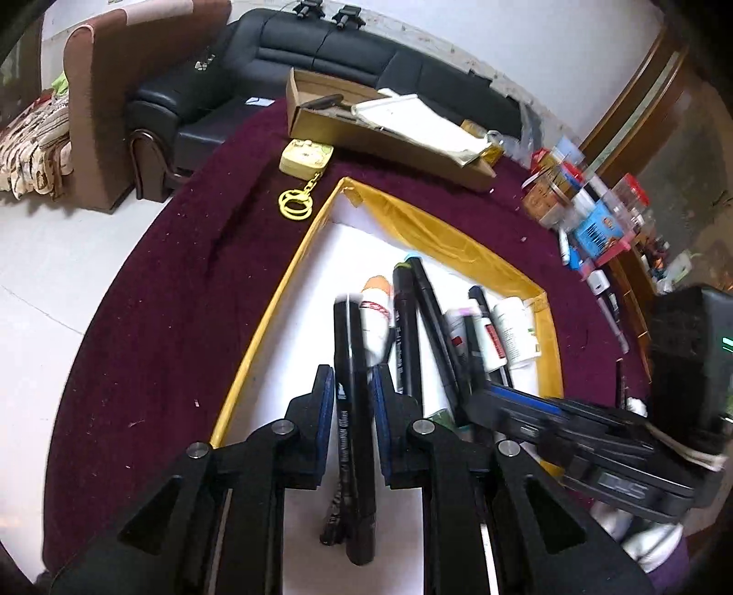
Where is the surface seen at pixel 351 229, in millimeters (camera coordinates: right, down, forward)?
(-1, -59, 228)

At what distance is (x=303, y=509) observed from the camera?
11.5 cm

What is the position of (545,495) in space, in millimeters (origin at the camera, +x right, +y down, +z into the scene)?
(49, 49, 46)

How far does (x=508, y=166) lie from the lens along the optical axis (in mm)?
538

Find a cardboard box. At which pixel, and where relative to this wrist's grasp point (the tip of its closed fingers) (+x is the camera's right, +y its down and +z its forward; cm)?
[387, 137], offset (3.9, -21.6, 14.4)

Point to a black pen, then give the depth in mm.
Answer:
[351, 366], 131 mm

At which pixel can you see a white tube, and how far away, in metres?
(378, 316), 0.163 metres

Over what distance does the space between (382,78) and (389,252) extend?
4.220ft

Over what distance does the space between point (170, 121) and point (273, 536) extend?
46.42 inches

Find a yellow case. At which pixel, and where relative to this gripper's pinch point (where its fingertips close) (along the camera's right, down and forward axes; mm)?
(306, 157), offset (-45, -174, 115)

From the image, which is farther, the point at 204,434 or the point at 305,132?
the point at 305,132

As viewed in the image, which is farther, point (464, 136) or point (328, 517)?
point (464, 136)

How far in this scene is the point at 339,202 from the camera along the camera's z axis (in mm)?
211

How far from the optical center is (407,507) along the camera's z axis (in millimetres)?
132

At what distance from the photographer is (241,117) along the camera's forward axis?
2.968 ft

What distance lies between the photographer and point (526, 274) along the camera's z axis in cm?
31.8

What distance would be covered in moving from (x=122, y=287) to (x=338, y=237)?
164 mm

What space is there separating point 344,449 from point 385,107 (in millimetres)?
433

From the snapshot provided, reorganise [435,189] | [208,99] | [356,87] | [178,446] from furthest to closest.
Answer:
[208,99] > [356,87] > [435,189] > [178,446]

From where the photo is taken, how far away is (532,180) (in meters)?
0.455

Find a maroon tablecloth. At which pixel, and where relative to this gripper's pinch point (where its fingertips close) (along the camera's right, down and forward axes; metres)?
(183, 275), offset (-0.106, -0.051, 0.024)

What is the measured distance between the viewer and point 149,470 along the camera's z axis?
0.094 meters
